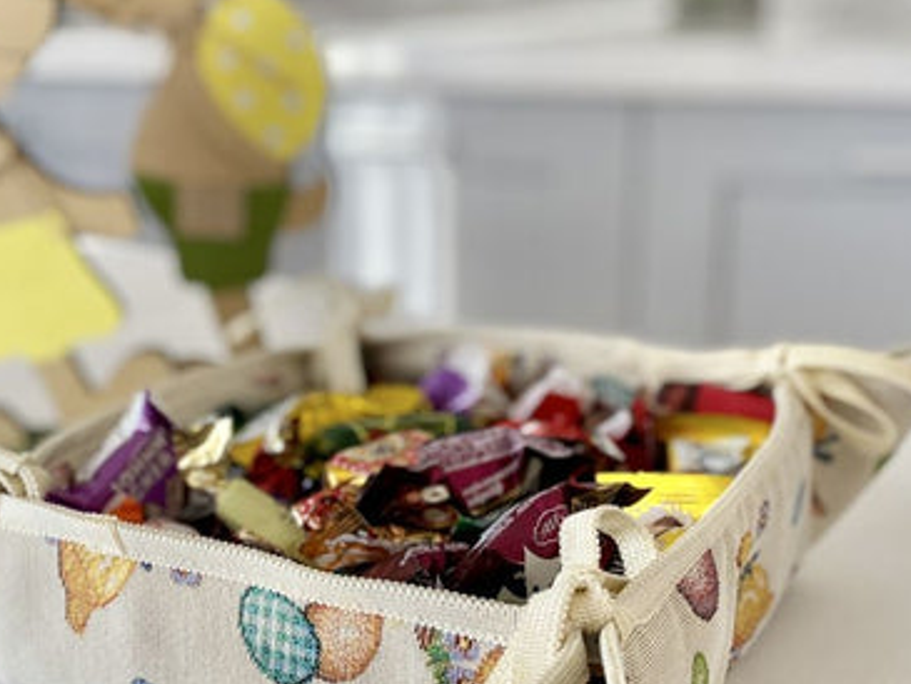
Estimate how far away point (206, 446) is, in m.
0.599
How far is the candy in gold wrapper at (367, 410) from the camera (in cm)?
66.3
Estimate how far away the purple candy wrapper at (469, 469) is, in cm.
57.2
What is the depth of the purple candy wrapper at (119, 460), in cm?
57.9
